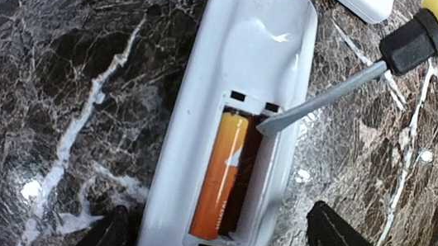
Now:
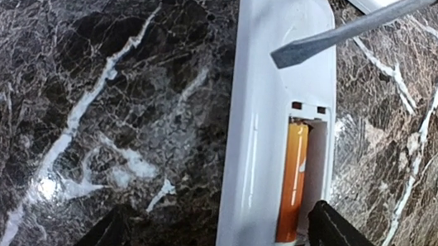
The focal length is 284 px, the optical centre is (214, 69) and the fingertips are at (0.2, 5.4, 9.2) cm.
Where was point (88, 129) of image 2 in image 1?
[80, 159]
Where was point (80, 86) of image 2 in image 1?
[66, 113]
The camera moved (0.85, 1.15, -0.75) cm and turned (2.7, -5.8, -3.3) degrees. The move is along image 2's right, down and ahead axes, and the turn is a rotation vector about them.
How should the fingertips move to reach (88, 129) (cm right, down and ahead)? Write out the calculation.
Match in image 1: (80, 159)
Lens distortion: too large to triangulate
Depth: about 10.7 cm
Right of the camera: about -5.2 cm
Down from the camera: about 2.4 cm
Offset = (right, down, depth) - fingertips = (-5.2, 2.4, 10.7) - (0.2, 5.4, 9.2) = (-5.4, -3.0, 1.5) cm
Would the fingertips close on that exact spot? no
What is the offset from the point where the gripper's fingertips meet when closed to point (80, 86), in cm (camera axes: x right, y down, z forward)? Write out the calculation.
Match in image 1: (66, 113)
Lens distortion: noticeable, but triangulation still works here
Without the rotation = (66, 113) rotated by (-2.7, 5.8, 3.3) degrees = (97, 117)
Disparity in y = 117 - 86 = 31 px
Pixels from centre = 117 - 69 = 48 px
Depth = (focal length * move down - pixels from centre * move ahead) / disparity = (284 * 1.15 - 48 * (-0.75)) / 31 = (326.6 - (-36)) / 31 = 362.6 / 31 = 11.7 cm
Right of the camera: about -6.0 cm
Down from the camera: about 0.7 cm
Offset = (right, down, depth) - fingertips = (-6.0, 0.7, 11.7) - (0.2, 5.4, 9.2) = (-6.2, -4.7, 2.5) cm
Would the fingertips close on that exact spot? no
